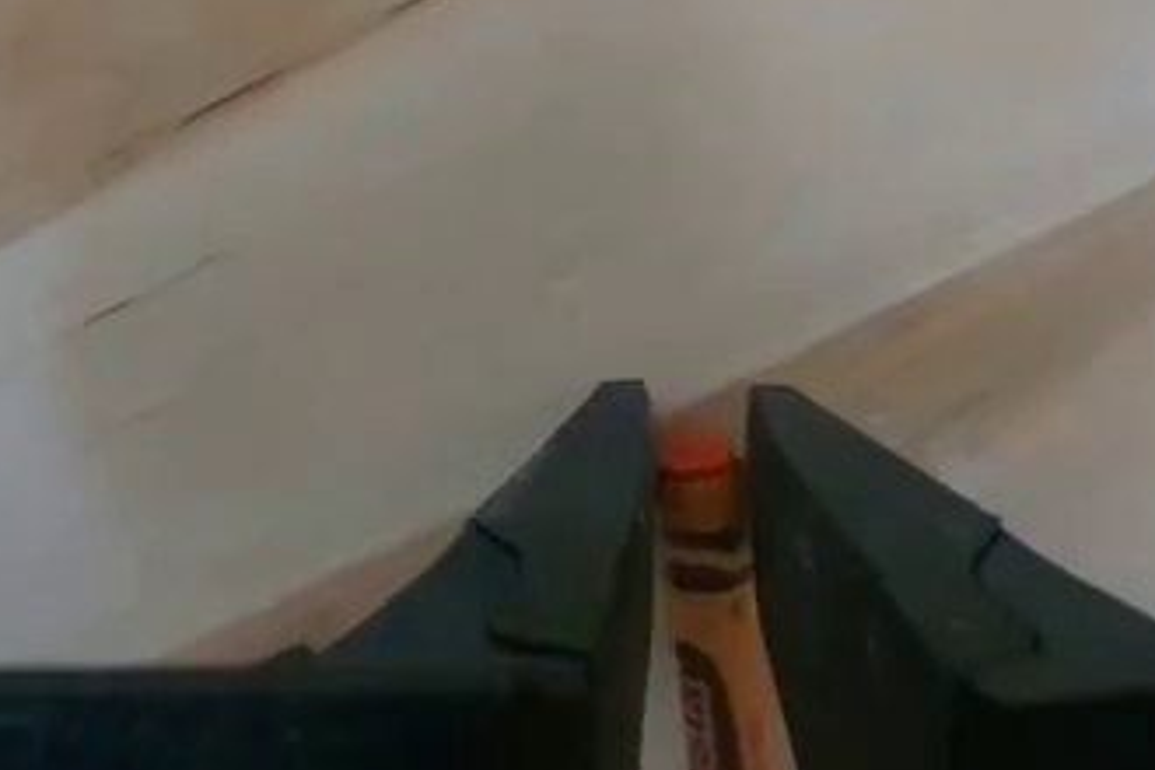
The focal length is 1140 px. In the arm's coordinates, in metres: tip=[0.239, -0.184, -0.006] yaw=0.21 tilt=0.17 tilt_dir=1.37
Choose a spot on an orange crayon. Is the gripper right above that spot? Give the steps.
Orange crayon: pixel (694, 512)
Where the gripper would land: (702, 432)
Error right in the image ≈ -0.001 m
Error up in the image ≈ -0.007 m
Image right, in the arm's axes = (cos(yaw), sin(yaw)) = (cos(0.21), sin(0.21)) = (0.978, 0.208)
Image up, in the arm's axes = (-sin(yaw), cos(yaw)) = (-0.208, 0.978)
Move = error right × image right + error up × image up = -0.001 × (0.978, 0.208) + (-0.007) × (-0.208, 0.978) = (0.000, -0.007) m
Goal = tip + move = (0.239, -0.184) + (0.000, -0.007) = (0.239, -0.191) m
Distance to move = √(0.000² + (-0.007)²) = 0.007 m
Lined up (within 0.02 m)? 0.007 < 0.02, so yes
